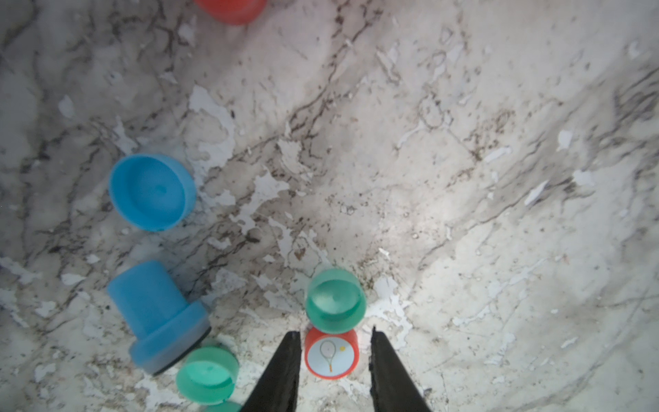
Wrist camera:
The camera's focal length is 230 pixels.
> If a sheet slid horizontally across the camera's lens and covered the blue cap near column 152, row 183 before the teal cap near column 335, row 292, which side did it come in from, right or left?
Left
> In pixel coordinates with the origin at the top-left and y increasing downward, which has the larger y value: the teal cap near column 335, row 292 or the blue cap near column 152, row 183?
The teal cap
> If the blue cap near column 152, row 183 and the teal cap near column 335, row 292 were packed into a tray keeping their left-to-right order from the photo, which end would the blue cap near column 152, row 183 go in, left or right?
Left
